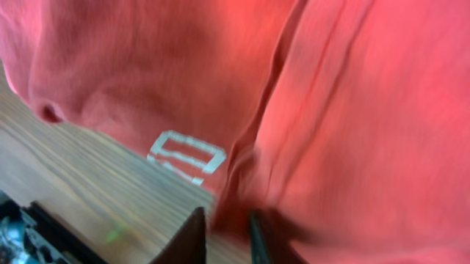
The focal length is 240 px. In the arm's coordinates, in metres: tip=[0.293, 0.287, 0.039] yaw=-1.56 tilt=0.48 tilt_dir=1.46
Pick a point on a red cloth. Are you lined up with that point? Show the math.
Red cloth: at (343, 141)
Spot straight below the gripper: (254, 189)
Error right in the image ≈ 0.033 m
Error up in the image ≈ 0.028 m
Image right, in the arm's axes = (cos(yaw), sin(yaw)) = (cos(-1.56), sin(-1.56)) = (0.011, -1.000)
Image up, in the arm's axes = (-sin(yaw), cos(yaw)) = (1.000, 0.011)
Move = error right * image right + error up * image up = 0.033 * (0.011, -1.000) + 0.028 * (1.000, 0.011) = (0.028, -0.033) m
Goal = tip + move = (0.293, 0.287) + (0.028, -0.033) = (0.321, 0.254) m
Distance to move = sqrt(0.028^2 + (-0.033)^2) = 0.043 m
Lined up (within 0.02 m)? 0.043 >= 0.02, so no
